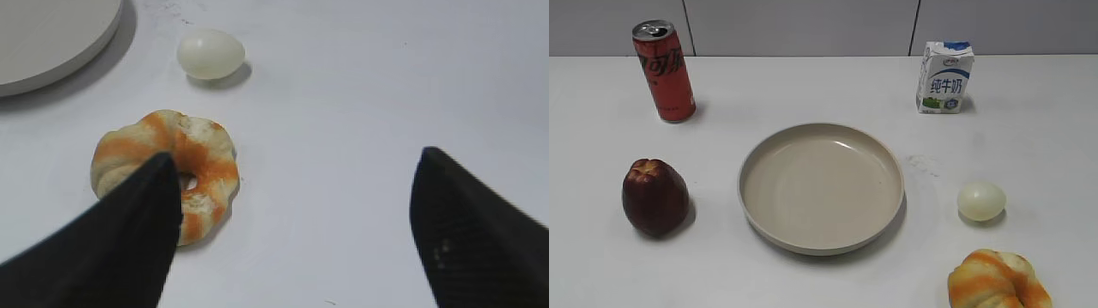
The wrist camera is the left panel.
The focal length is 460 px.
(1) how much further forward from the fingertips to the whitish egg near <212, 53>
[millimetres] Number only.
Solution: 274
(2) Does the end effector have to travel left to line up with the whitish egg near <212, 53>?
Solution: Yes
